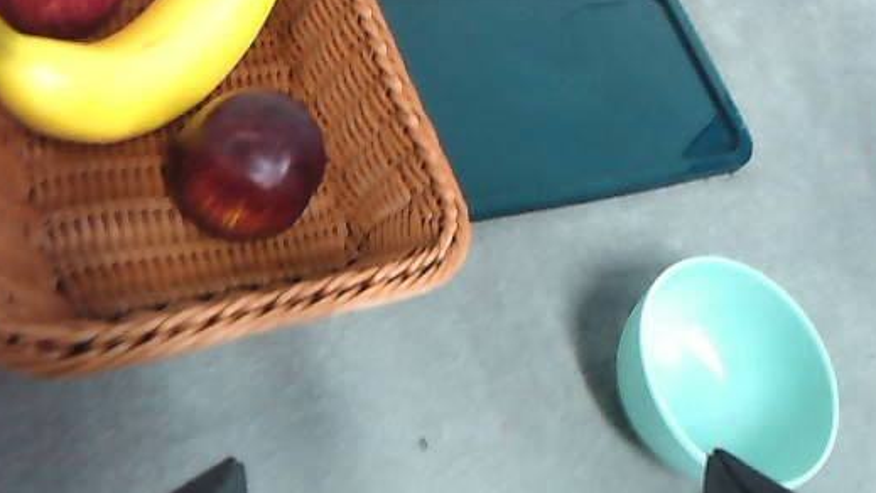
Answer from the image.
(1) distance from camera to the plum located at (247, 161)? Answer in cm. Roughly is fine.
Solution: 30 cm
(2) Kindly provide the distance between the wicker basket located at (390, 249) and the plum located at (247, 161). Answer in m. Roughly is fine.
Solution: 0.08 m
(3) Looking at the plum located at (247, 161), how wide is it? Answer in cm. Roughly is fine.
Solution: 7 cm
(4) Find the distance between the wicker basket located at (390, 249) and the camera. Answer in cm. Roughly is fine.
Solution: 35 cm
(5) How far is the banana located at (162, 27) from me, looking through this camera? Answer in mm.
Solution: 329 mm
